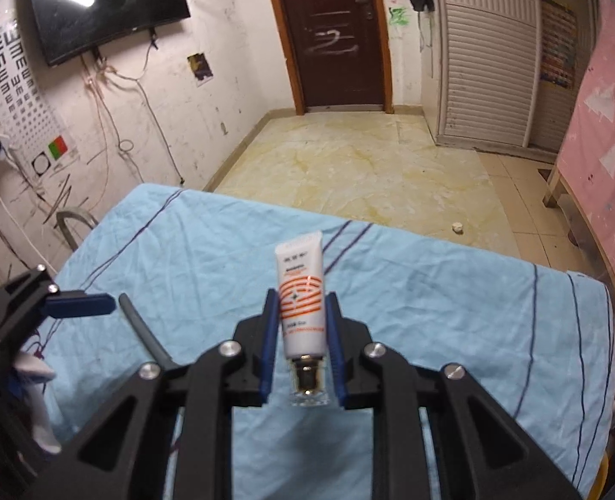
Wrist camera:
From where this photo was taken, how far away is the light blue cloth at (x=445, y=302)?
The z-distance from the camera to the light blue cloth at (x=445, y=302) is 0.15 metres.
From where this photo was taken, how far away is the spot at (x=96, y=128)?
The z-distance from the camera to the spot at (x=96, y=128) is 0.74 metres.
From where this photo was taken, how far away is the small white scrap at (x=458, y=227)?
The z-distance from the camera to the small white scrap at (x=458, y=227) is 1.13 metres.
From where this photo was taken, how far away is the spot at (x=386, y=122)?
The z-distance from the camera to the spot at (x=386, y=122) is 1.93 metres.
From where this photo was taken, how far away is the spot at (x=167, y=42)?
The z-distance from the camera to the spot at (x=167, y=42) is 0.96 metres.
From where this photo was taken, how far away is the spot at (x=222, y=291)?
The z-distance from the camera to the spot at (x=222, y=291) is 0.19 metres.
